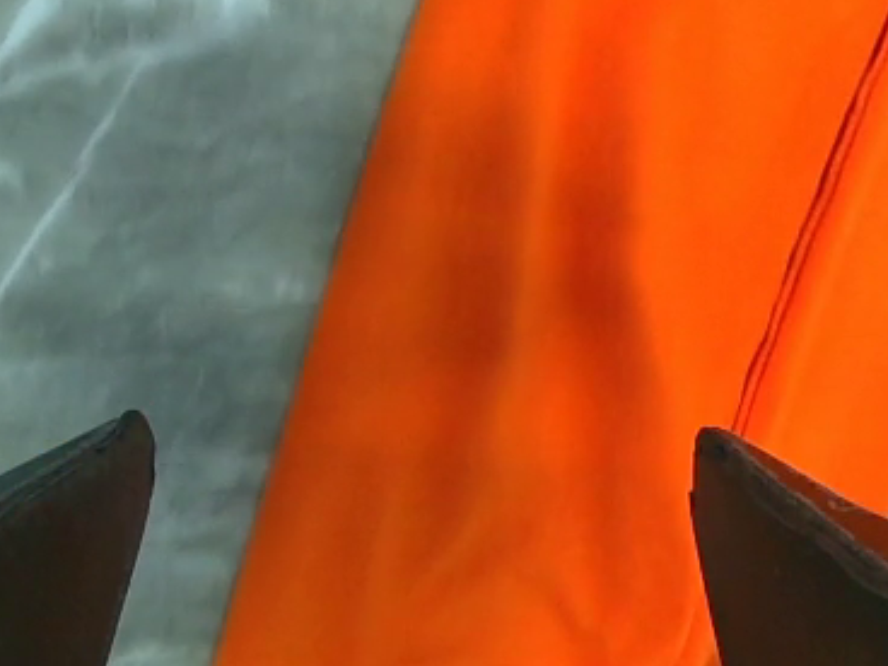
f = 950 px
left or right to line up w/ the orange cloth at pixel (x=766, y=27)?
right
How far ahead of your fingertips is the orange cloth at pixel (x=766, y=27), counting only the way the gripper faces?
about 11.6cm
